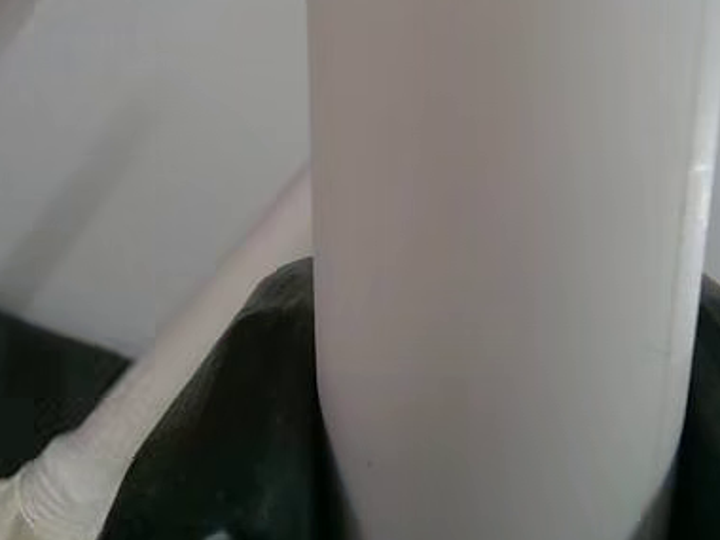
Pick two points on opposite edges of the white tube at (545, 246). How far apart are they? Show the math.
Real size ≈ 3.2 cm
Opposite edges: (315, 246), (702, 246)
Size in pixels = 702 - 315 = 387 px
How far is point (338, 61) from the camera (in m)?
0.06
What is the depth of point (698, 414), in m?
0.06
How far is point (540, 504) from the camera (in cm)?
5.9
